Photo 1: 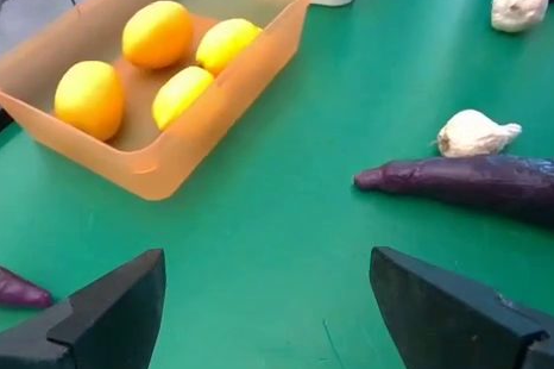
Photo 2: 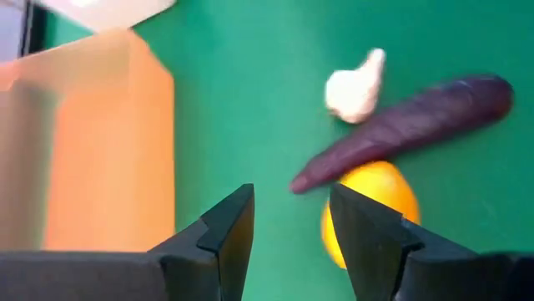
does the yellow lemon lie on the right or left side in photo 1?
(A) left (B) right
(A) left
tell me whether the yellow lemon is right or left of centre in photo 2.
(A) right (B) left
(A) right
